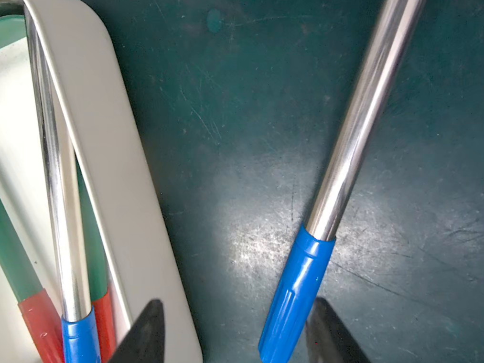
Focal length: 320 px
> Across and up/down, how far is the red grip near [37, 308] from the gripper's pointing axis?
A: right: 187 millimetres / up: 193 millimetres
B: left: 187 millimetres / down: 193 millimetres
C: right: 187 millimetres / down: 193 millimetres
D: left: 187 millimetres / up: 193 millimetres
B
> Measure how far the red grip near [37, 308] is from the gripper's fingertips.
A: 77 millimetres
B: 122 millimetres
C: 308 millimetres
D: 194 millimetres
C
